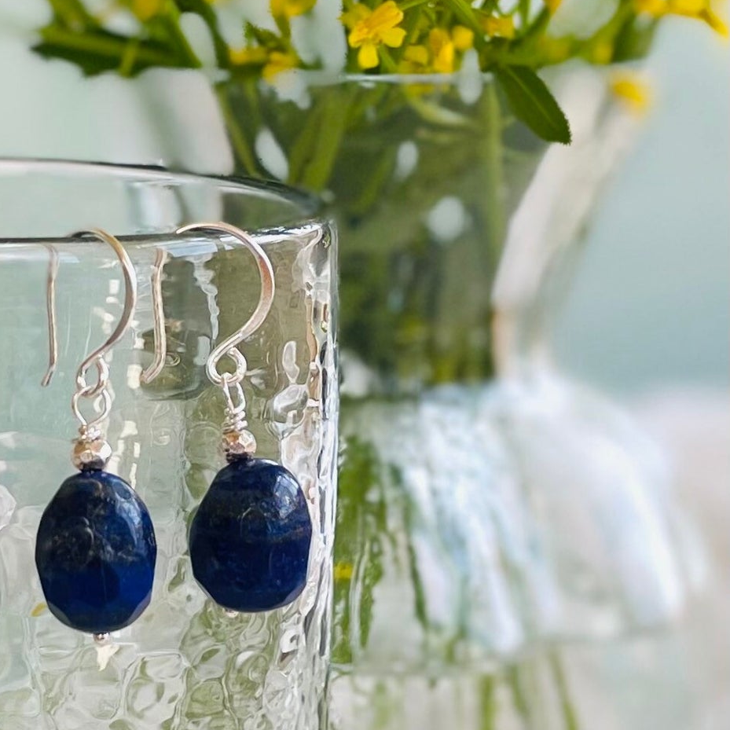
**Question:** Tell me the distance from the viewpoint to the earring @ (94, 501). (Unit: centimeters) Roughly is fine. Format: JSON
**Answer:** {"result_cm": 19}

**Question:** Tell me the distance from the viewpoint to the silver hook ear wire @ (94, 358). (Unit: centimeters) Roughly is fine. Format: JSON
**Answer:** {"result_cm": 20}

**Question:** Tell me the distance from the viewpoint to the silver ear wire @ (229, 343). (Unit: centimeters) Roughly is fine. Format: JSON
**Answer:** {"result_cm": 20}

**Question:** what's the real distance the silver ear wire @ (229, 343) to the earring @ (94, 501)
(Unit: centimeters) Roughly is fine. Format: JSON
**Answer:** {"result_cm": 2}

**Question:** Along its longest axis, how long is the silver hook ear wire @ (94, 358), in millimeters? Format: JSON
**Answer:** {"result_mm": 20}

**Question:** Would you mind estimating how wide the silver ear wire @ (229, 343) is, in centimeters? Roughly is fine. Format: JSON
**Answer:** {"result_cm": 1}

